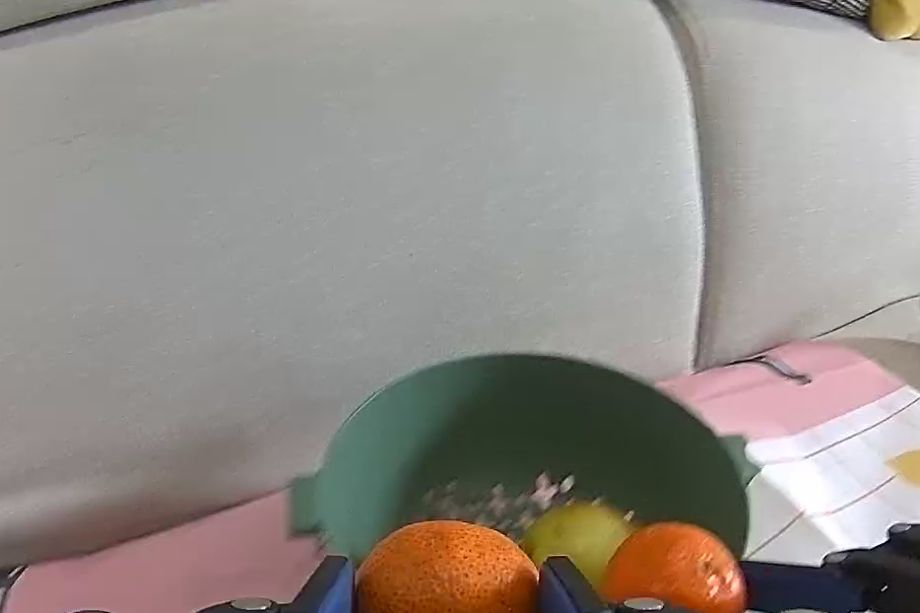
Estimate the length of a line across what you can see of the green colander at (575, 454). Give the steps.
True span ≈ 20.3 cm
Endpoints: (324, 459), (742, 452)
Span in the image = √((742 − 324)² + (459 − 452)²) = 418 px
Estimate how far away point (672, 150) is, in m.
0.514
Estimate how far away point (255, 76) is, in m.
0.380
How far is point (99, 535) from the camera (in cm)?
40.4
